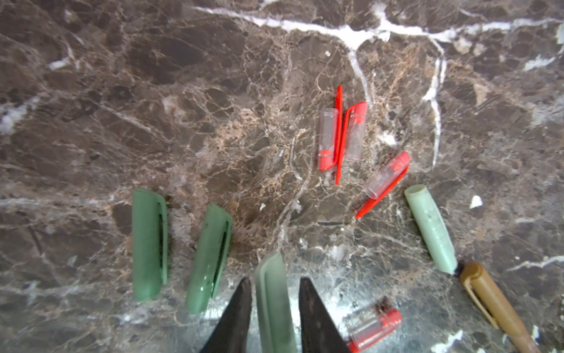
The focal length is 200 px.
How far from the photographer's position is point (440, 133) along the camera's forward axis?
141 mm

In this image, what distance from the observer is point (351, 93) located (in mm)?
132

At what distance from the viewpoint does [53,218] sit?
11.3 cm

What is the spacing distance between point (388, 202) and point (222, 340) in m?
0.126

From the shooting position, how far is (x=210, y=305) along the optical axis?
4.91 inches

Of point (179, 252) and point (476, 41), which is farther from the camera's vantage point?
point (476, 41)

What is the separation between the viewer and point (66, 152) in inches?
4.45

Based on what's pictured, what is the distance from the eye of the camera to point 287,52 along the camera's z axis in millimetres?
127

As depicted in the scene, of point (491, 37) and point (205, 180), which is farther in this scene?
point (491, 37)

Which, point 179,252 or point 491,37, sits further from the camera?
point 491,37

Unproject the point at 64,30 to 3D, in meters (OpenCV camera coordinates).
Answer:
(-0.120, -0.077, 0.111)

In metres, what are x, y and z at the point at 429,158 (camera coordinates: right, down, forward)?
(0.110, -0.012, 0.141)

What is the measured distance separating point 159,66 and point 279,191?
101 mm

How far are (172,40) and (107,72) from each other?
41mm

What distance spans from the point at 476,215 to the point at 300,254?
0.444 feet

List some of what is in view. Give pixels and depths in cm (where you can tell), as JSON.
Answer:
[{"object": "pale green cap", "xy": [431, 233], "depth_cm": 13.0}, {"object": "sage-green pen cap", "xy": [272, 293]}]

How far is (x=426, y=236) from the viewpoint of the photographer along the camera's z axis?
5.23 inches

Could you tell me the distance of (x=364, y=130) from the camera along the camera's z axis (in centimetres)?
13.4
